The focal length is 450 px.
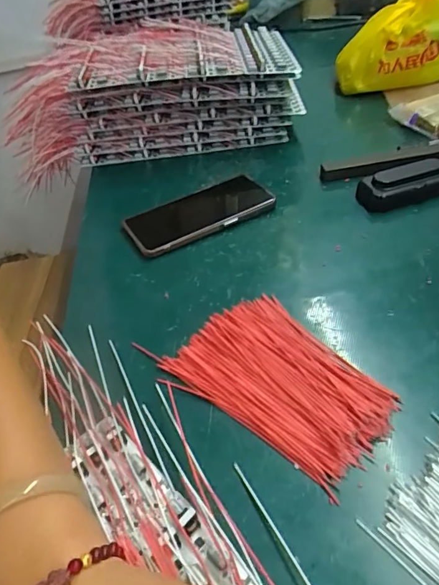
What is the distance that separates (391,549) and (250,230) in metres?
0.32

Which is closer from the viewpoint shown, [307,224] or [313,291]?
[313,291]

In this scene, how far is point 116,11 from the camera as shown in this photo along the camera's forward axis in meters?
0.96

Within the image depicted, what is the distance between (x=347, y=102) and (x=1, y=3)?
83.8 centimetres

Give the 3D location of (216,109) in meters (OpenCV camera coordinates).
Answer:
(-0.004, -0.243, 0.594)

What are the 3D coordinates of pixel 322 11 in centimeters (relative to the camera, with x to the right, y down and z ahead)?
(22.8, -62.1, 98.2)

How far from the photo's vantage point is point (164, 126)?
2.002 ft

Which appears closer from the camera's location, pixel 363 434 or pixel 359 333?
pixel 363 434

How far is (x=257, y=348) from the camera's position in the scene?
347mm

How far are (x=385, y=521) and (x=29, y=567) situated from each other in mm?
188

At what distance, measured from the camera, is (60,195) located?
4.537 feet

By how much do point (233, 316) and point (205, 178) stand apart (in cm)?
25.4

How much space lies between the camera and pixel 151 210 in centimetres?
51.4

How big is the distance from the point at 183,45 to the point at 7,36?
2.187 ft

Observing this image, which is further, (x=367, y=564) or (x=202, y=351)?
(x=202, y=351)

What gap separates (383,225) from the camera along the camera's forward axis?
18.50 inches

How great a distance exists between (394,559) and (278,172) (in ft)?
1.43

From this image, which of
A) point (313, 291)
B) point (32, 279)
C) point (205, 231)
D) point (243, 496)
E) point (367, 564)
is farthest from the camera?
point (32, 279)

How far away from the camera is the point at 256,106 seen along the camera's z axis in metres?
0.59

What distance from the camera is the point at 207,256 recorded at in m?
0.46

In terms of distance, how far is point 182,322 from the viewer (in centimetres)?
39.1

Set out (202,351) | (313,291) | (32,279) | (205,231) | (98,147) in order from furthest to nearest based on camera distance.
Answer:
(32,279) → (98,147) → (205,231) → (313,291) → (202,351)

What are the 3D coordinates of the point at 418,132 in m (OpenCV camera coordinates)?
(0.259, -0.209, 0.578)
